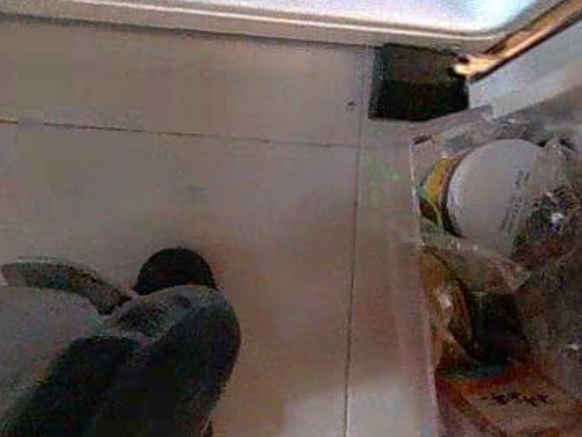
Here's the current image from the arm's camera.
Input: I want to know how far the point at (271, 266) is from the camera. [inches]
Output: 25.2 in
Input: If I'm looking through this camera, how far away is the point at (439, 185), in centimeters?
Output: 48.0 cm
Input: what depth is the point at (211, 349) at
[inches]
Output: 3.8 in
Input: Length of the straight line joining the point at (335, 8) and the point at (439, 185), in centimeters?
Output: 17.6 cm
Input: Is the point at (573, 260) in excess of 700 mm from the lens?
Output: No
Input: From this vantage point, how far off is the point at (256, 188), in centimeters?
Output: 64.0 cm
